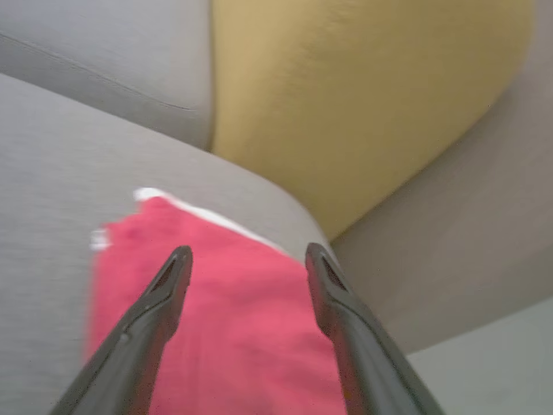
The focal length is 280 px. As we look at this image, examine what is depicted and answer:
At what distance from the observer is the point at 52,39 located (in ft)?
1.052

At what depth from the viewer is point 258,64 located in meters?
0.391

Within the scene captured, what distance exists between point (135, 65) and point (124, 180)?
0.867 feet

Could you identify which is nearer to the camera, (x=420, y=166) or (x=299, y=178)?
(x=299, y=178)

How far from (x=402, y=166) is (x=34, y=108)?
0.473 meters

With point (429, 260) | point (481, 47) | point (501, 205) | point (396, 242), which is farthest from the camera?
point (396, 242)

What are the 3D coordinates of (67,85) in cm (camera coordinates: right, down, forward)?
(-25.4, -14.9, 32.6)

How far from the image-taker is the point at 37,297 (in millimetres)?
120

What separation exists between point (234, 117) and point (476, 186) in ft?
1.206

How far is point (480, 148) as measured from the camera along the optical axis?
1.514 ft

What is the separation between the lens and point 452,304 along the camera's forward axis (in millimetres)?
434

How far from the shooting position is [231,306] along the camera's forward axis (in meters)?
0.187

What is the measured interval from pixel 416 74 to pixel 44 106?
396 millimetres

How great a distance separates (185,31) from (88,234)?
56.8 cm

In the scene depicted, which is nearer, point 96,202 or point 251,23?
point 96,202

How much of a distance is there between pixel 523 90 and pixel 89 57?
0.588m

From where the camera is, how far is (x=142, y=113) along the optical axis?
381 millimetres

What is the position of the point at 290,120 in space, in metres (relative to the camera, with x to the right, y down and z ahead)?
(0.017, -0.114, 0.388)

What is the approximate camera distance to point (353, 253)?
0.581 meters

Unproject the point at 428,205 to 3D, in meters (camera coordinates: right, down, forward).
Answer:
(0.247, -0.002, 0.496)

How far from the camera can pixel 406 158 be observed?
46.8cm

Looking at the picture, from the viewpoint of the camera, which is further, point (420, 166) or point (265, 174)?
point (420, 166)

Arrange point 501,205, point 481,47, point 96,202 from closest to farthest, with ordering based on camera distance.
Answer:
point 96,202, point 481,47, point 501,205
